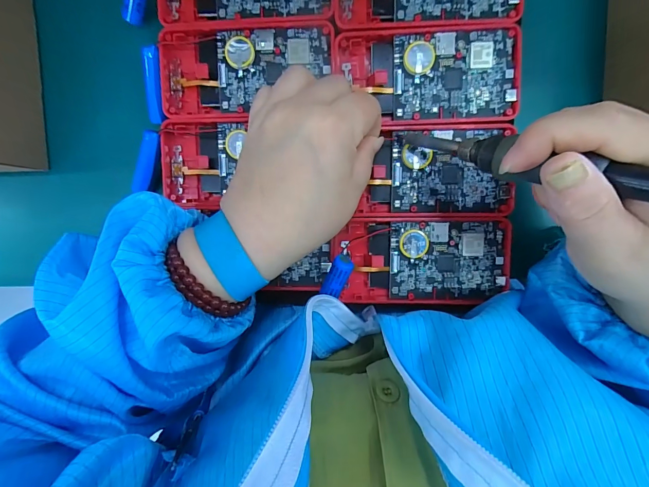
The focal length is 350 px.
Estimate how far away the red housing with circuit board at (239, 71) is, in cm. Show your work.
Opposite edges: (160, 75), (331, 64)
True size ≈ 12.2 cm
Size in pixels = √((331 - 160)² + (75 - 64)²) = 171 px
Distance from the camera = focal length · true size / size in pixels = 350 · 12.2 / 171 = 25.0 cm
